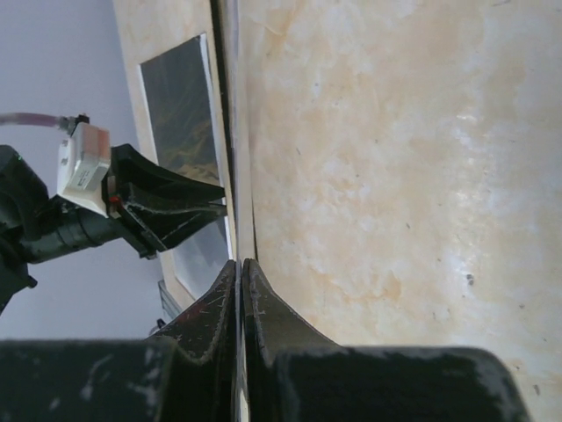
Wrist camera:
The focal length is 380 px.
the white label seen at [81, 168] camera distance: 278 millimeters
more remote of the point at [518, 133] and the point at [354, 58]: the point at [354, 58]
the point at [544, 192]-the point at [122, 322] closer to camera: the point at [544, 192]
the point at [282, 85] distance from lens: 305 millimeters
